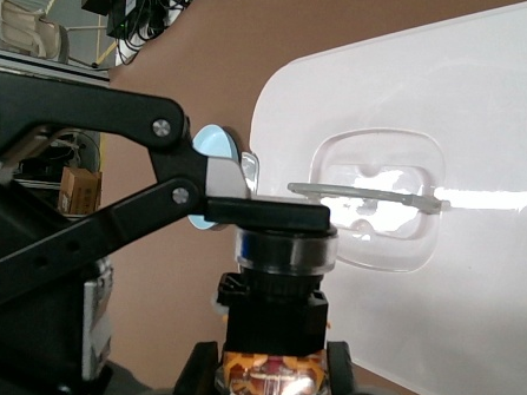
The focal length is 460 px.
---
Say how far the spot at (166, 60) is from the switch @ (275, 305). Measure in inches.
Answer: 39.9
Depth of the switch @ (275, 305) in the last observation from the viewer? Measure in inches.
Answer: 5.4
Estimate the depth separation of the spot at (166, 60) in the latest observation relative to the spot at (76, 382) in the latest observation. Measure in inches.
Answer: 36.2
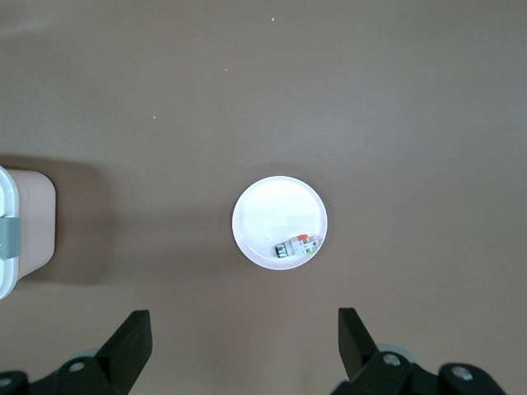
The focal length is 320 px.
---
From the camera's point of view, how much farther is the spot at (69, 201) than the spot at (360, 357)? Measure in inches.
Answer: 20.9
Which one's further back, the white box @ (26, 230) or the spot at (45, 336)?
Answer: spot at (45, 336)
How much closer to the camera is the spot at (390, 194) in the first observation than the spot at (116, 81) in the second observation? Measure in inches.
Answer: 12.9
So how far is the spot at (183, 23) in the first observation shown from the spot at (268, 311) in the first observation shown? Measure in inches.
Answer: 38.3
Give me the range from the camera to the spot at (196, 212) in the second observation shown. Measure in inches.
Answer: 25.2
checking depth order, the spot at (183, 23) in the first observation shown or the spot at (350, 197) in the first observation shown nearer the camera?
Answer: spot at (350, 197) in the first observation shown
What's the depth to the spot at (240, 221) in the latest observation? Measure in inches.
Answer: 24.8
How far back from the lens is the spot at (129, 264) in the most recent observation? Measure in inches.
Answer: 25.8
